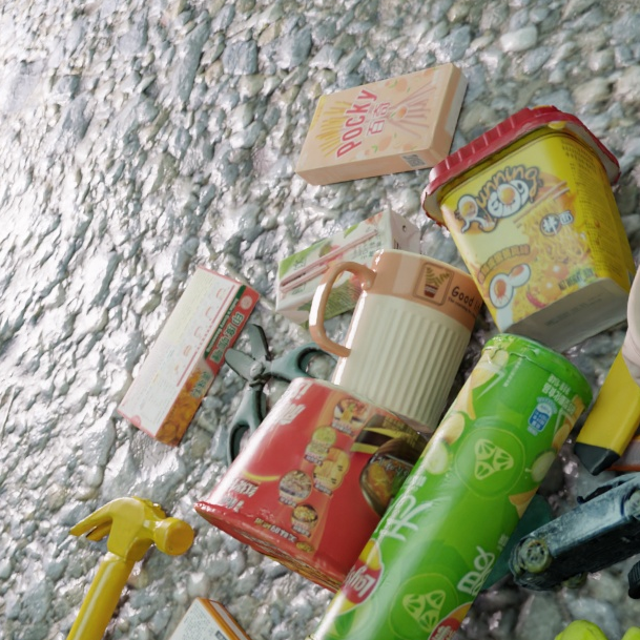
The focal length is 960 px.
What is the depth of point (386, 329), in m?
0.62
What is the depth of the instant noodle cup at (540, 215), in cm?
62.0
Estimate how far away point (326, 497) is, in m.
0.58
